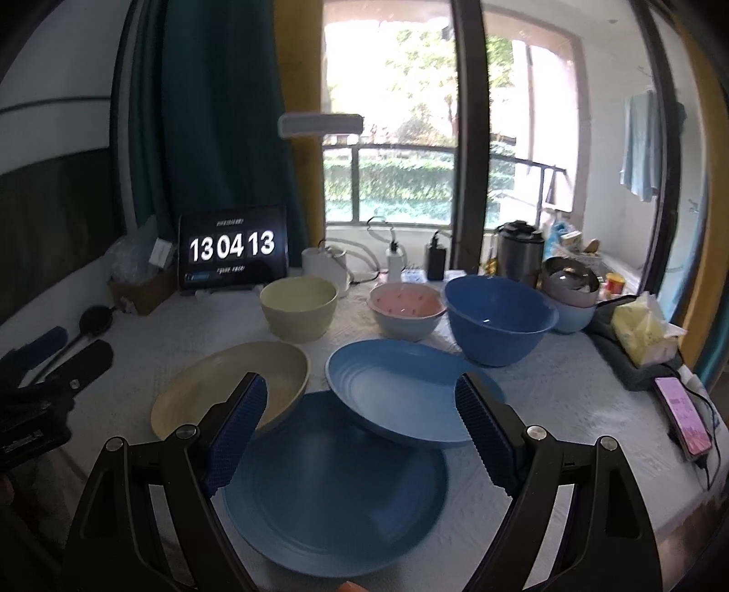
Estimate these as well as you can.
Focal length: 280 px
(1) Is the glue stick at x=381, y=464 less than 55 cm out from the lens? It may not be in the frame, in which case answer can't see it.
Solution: can't see it
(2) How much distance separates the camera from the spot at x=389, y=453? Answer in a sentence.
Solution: The depth is 23.7 cm.
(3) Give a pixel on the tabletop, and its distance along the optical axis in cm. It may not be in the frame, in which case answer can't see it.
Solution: x=569, y=387, 28.6 cm
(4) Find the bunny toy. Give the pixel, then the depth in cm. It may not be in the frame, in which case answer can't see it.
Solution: can't see it
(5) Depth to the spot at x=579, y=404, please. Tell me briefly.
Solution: Roughly 25.7 cm from the viewpoint.
